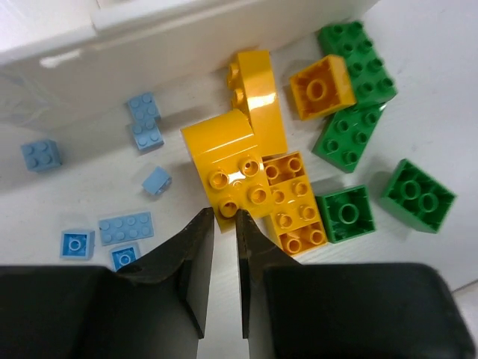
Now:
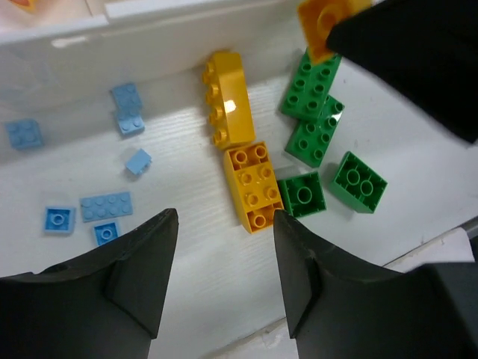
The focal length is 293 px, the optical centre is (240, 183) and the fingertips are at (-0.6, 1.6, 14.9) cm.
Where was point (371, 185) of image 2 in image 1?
[435, 199]
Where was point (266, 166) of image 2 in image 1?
[301, 181]
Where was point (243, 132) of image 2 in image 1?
[273, 142]
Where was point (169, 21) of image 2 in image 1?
[174, 25]
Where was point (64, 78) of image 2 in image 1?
[70, 96]
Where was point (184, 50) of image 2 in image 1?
[201, 54]
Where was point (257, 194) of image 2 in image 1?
[291, 215]
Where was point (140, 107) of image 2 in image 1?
[157, 119]
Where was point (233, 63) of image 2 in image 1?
[260, 63]
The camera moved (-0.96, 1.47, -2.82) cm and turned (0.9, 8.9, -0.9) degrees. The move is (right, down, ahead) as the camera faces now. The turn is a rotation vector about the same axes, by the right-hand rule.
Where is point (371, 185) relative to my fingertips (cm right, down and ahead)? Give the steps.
In image 1: (435, 199)
Lens distortion: small
With the camera's turn undone = (435, 199) rotated by (-0.9, -8.9, 0.9) degrees = (375, 205)
Disparity in y = 205 − 185 = 20 px
Pixels from centre = 205 − 183 = 22 px
Depth = (focal length × move down − pixels from centre × move ahead) / disparity = (293 × 1.47 − 22 × (-2.82)) / 20 = (430.71 − (-62.04)) / 20 = 492.75 / 20 = 24.6 cm
Right of the camera = (x − centre x) × depth / focal length = (371 − 240) × 24.6 / 293 = 11.0 cm
Down from the camera = (y − centre y) × depth / focal length = (185 − 183) × 24.6 / 293 = 0.2 cm
From the fingertips = (right, down, depth) − fingertips = (11.0, 0.2, 24.6) − (-0.6, 1.6, 14.9) = (11.6, -1.4, 9.7) cm
Between the fingers? no
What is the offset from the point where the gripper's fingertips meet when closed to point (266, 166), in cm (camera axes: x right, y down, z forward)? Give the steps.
In image 1: (301, 181)
Lens distortion: small
With the camera's turn undone = (301, 181) rotated by (-0.9, -8.9, 0.9) degrees = (255, 186)
Disparity in y = 186 − 166 = 20 px
Pixels from centre = 186 − 183 = 3 px
Depth = (focal length × move down − pixels from centre × move ahead) / disparity = (293 × 1.47 − 3 × (-2.82)) / 20 = (430.71 − (-8.46)) / 20 = 439.17 / 20 = 22.0 cm
Right of the camera = (x − centre x) × depth / focal length = (266 − 240) × 22.0 / 293 = 2.0 cm
Down from the camera = (y − centre y) × depth / focal length = (166 − 183) × 22.0 / 293 = -1.3 cm
From the fingertips = (right, down, depth) − fingertips = (2.0, -1.3, 22.0) − (-0.6, 1.6, 14.9) = (2.6, -2.9, 7.1) cm
Between the fingers? no
